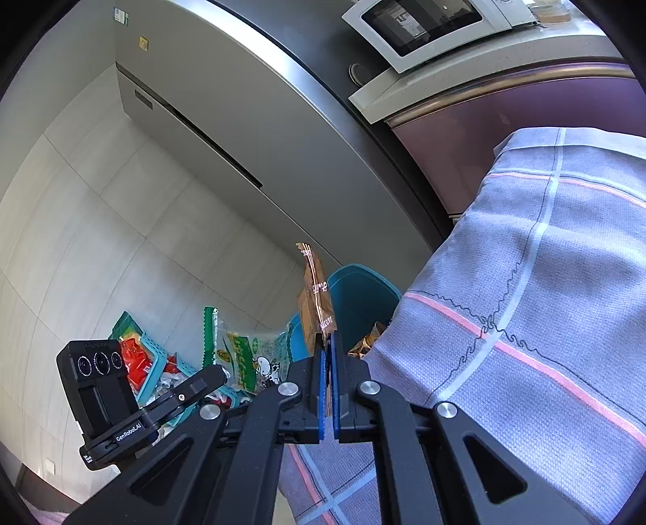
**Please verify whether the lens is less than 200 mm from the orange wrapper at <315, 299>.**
Yes

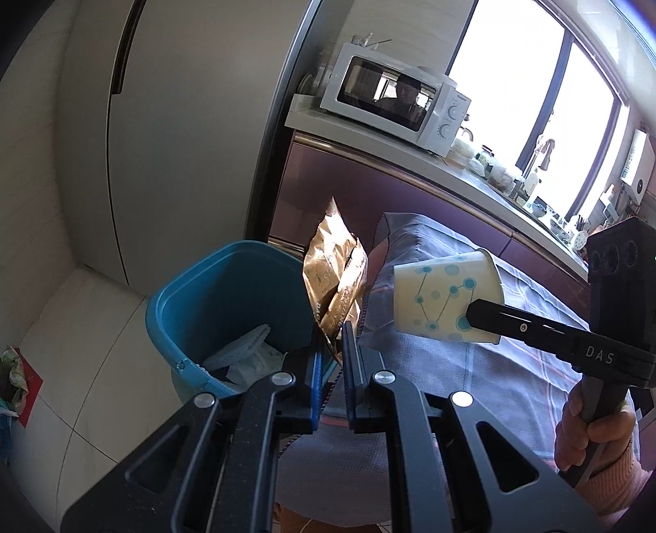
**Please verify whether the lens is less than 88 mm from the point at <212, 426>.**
Yes

